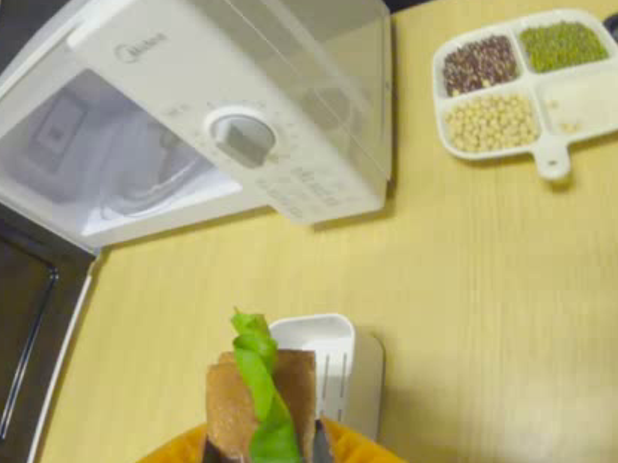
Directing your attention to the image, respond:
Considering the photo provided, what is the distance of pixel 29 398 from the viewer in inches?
18.80

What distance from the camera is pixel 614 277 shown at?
0.228 metres

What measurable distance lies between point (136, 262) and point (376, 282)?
0.323 m

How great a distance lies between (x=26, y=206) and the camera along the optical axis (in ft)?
1.628

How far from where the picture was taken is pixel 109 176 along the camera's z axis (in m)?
0.551

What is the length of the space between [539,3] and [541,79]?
0.510ft

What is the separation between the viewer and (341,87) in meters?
0.315

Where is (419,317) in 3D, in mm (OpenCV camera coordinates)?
(71, 62, 291)

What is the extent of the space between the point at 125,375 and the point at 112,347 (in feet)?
0.177

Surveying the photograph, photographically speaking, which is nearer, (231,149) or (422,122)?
(231,149)

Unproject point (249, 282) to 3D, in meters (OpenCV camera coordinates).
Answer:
(-0.050, 0.049, 0.397)

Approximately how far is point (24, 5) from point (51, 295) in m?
0.533

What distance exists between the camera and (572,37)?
0.315m

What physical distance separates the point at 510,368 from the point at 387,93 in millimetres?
273

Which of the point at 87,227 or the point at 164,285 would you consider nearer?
the point at 164,285

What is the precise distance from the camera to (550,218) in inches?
10.60

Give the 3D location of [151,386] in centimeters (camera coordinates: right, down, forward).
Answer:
(-14.7, 16.8, 40.9)

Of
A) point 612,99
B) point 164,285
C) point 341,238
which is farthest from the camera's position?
point 164,285

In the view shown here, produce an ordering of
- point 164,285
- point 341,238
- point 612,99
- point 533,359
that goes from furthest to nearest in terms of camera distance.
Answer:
point 164,285 > point 341,238 > point 612,99 > point 533,359

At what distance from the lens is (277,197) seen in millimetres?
342

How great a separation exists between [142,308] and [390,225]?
292 mm

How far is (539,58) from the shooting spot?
12.70 inches
